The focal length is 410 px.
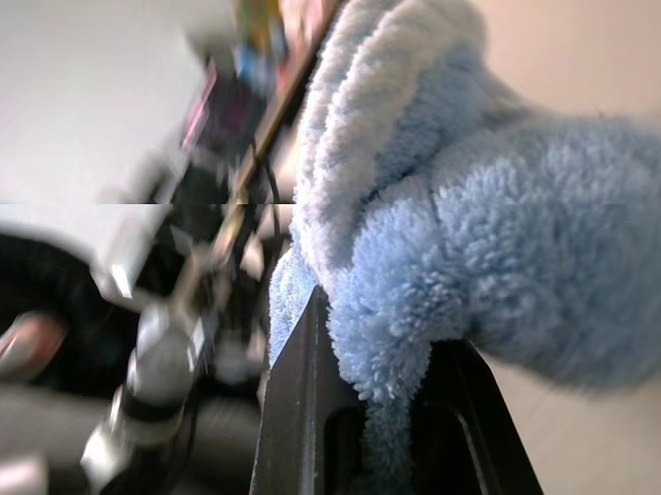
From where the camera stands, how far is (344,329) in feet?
0.197

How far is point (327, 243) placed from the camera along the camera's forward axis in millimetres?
65

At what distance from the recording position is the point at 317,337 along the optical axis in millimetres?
61

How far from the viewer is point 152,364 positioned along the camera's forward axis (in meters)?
0.311

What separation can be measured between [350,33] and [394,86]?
17 mm

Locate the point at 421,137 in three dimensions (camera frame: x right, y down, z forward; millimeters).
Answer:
(15, -17, 64)

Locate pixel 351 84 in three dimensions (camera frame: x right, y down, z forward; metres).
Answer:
(0.004, -0.026, 0.064)

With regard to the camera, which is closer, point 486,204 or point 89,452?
point 486,204

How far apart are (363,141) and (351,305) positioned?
0.083ft

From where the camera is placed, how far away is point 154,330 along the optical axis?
286 millimetres

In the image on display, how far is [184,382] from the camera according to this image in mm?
335

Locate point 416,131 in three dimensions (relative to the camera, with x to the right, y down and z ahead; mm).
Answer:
(14, -18, 64)

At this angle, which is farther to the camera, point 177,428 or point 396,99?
point 177,428

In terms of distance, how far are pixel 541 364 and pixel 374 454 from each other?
2.9 centimetres

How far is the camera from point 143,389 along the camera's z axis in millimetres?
325

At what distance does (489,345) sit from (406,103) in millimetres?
39

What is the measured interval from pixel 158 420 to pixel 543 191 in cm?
37.8

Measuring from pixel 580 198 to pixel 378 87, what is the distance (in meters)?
0.033

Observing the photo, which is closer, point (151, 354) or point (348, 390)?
point (348, 390)

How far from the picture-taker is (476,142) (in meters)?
0.062

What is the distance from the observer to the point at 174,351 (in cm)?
30.9
